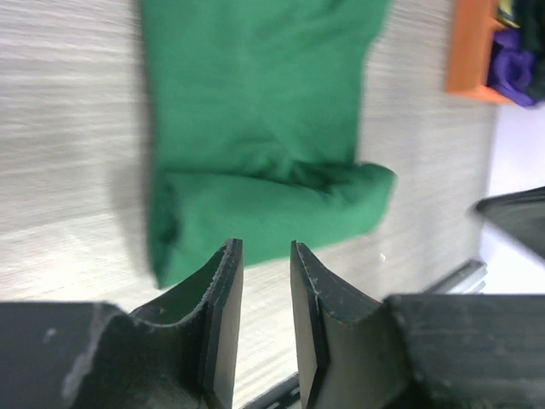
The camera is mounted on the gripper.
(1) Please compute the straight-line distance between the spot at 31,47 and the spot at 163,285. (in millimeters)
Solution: 163
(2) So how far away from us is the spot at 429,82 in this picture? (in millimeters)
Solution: 451
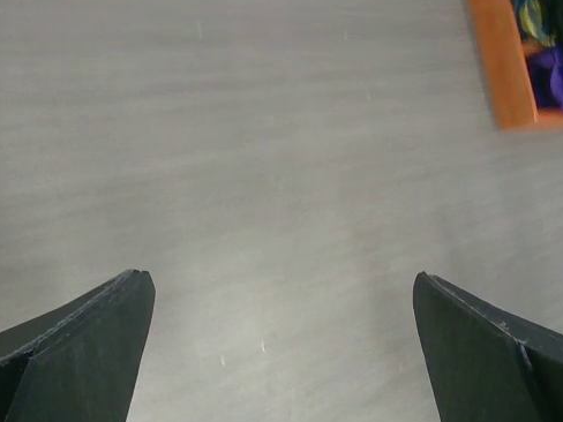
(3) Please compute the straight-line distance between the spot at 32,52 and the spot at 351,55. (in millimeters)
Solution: 281
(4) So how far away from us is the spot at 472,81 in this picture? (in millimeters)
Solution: 541
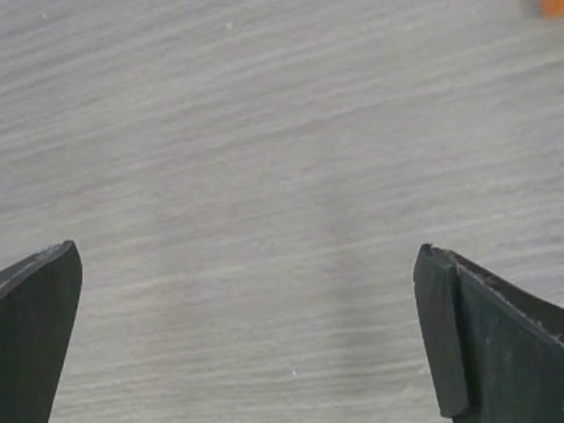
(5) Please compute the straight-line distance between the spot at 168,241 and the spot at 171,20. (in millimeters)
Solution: 166
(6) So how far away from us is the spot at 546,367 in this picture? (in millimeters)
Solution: 90
